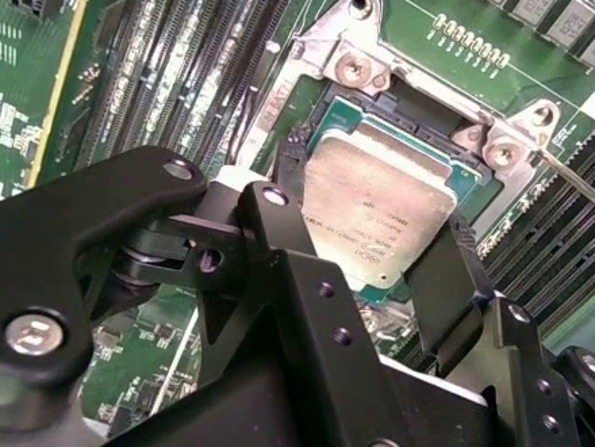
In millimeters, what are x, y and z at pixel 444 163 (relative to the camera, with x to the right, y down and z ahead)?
(39, -16, 140)

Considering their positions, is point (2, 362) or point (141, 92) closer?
point (2, 362)

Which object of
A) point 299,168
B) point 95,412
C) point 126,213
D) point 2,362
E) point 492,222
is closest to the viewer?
point 2,362

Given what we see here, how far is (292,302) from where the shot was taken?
83 mm

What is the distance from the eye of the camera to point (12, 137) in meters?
0.153

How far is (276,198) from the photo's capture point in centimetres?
11.4

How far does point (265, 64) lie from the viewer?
13.6cm

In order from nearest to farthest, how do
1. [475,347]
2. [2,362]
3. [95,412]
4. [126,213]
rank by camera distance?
[2,362]
[126,213]
[475,347]
[95,412]

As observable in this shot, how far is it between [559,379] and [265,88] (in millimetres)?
96

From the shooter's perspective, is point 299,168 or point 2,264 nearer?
point 2,264

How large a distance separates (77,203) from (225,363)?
3.9 cm

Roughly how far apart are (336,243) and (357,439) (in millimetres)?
93

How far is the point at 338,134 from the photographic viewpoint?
5.38 inches

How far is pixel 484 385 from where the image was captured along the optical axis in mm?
99

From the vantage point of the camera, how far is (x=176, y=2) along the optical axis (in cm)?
12.9

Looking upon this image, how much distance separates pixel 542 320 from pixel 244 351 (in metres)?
0.121

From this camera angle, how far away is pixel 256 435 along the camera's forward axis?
6.7cm

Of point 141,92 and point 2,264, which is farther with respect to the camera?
point 141,92

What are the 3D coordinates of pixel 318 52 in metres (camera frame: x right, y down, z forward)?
(0.005, -0.042, 0.132)

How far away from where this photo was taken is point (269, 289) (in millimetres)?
92

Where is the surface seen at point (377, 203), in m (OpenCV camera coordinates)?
(0.022, -0.005, 0.145)

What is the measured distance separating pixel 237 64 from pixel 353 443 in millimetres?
101

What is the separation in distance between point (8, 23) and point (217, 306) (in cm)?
8.9
